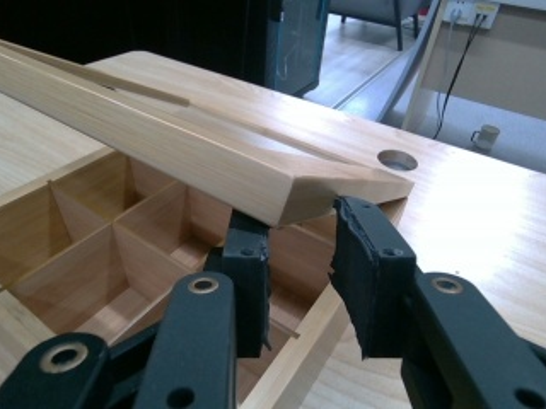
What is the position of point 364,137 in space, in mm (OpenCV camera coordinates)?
(124, -91, 503)

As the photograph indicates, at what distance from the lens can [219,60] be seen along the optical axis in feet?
4.861

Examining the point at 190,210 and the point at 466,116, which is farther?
the point at 466,116

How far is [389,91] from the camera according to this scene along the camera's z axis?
2392mm

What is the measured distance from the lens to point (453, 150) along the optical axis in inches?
19.36

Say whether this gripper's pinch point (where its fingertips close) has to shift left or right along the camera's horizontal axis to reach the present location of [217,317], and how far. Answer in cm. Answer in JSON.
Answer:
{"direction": "left", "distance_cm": 1.7}

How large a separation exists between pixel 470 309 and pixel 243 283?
4.0cm

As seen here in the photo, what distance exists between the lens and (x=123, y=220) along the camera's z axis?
245 millimetres

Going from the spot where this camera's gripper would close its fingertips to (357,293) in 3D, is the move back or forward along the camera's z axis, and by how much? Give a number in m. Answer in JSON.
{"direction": "back", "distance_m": 0.032}

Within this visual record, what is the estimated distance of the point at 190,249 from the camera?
0.314 m

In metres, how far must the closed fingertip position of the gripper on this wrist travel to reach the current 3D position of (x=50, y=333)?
0.142

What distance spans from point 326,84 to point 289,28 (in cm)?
71.8

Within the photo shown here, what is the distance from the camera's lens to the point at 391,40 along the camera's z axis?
3.343 meters

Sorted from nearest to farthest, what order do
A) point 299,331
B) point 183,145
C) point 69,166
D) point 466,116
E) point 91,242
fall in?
1. point 183,145
2. point 299,331
3. point 91,242
4. point 69,166
5. point 466,116

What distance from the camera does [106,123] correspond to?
0.326 feet

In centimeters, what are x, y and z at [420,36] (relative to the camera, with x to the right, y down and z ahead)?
(60.7, -69.2, 151.9)

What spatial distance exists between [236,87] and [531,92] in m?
1.324

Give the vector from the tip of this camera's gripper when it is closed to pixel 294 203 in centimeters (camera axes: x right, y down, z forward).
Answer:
(-0.4, -0.7, -2.9)

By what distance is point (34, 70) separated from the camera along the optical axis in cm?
12.0

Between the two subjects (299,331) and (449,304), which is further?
(299,331)

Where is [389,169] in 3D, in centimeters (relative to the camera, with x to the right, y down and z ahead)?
(14.0, -4.2, 44.5)

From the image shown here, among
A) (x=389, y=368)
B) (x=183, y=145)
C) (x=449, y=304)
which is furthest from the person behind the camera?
(x=389, y=368)

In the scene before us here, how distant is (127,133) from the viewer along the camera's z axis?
0.315 ft

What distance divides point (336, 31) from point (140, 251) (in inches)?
144.89

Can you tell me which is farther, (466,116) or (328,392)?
(466,116)

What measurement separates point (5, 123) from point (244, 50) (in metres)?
1.110

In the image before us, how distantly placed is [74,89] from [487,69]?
1.650m
